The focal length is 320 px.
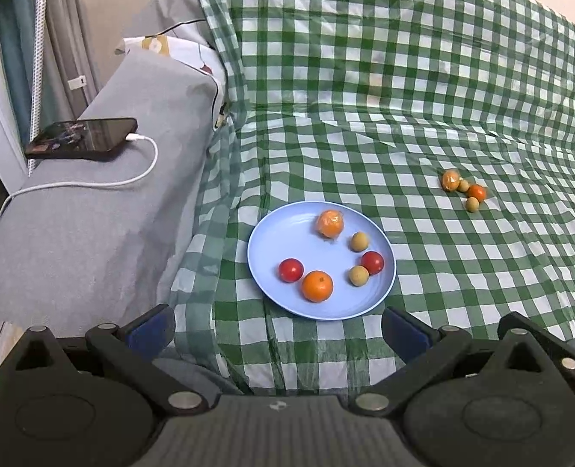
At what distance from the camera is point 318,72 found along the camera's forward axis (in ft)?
2.212

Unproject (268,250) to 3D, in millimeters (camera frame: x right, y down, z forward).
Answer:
(-25, 23, 432)

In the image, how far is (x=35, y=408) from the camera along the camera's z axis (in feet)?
0.142

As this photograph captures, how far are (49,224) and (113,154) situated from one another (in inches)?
4.36

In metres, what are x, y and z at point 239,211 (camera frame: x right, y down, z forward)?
(-0.069, -0.031, 0.458)

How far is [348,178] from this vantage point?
1.859ft

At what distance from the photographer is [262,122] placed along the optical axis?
26.36 inches

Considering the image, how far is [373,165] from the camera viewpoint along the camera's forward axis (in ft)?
1.947

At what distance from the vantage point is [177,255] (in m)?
0.402

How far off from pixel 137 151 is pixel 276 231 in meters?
0.220

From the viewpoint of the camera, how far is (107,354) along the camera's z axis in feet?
0.237

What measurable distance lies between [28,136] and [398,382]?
105.7 cm

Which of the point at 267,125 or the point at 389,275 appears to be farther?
the point at 267,125

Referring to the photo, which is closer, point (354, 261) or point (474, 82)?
point (354, 261)

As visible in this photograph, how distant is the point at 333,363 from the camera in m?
0.341

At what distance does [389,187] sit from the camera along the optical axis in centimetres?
55.6

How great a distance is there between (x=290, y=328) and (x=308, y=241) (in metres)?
0.137

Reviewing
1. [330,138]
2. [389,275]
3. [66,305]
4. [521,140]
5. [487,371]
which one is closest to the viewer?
[487,371]

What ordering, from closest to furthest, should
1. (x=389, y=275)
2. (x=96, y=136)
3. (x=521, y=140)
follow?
(x=96, y=136) → (x=389, y=275) → (x=521, y=140)

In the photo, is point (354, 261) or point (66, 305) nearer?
point (66, 305)

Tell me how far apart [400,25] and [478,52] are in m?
0.234

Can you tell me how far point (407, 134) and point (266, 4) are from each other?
1.428 ft

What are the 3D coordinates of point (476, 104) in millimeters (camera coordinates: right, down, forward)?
(517, -348, 707)
